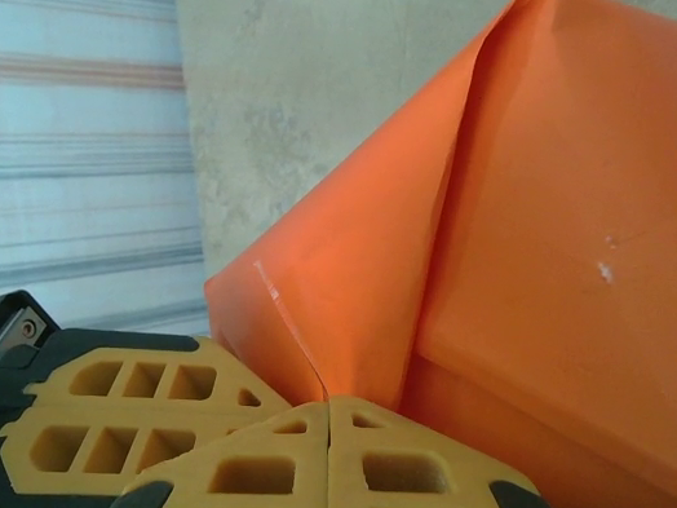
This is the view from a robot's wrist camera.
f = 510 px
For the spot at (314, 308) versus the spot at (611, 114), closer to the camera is the spot at (611, 114).
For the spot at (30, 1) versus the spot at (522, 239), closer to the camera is the spot at (522, 239).
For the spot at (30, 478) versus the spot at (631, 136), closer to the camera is the spot at (631, 136).
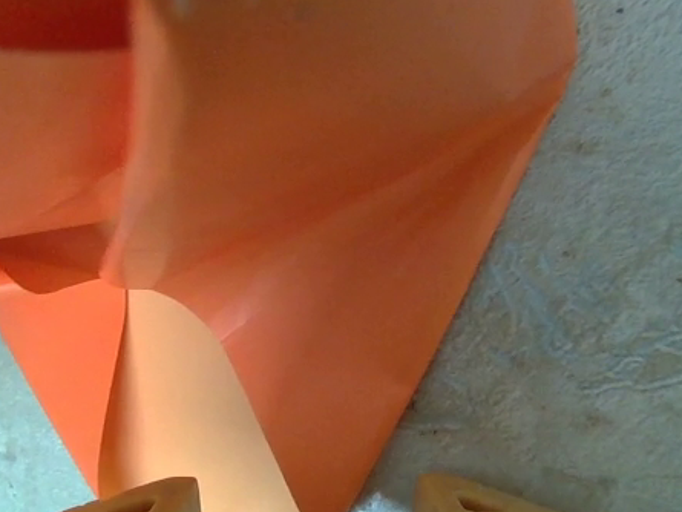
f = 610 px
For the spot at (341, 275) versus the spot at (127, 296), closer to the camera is the spot at (341, 275).
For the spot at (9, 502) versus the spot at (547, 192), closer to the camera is the spot at (547, 192).
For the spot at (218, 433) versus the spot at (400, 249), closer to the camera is the spot at (400, 249).
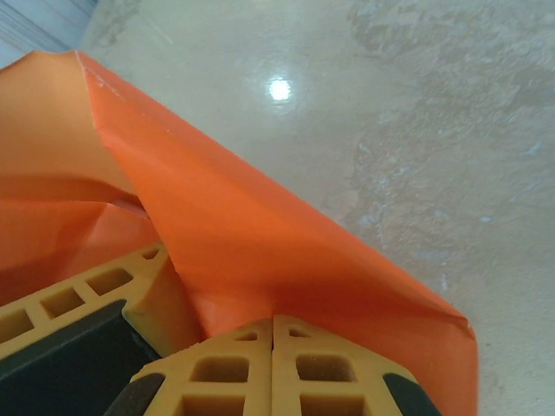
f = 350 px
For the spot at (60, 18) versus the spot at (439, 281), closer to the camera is the spot at (439, 281).
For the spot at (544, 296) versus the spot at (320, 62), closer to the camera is the spot at (544, 296).
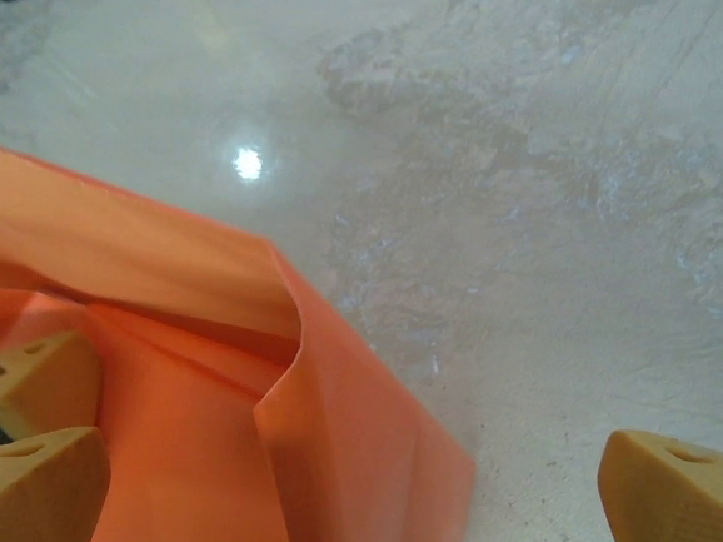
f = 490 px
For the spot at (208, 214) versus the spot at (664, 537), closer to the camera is the spot at (664, 537).
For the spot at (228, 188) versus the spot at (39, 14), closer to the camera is the spot at (228, 188).
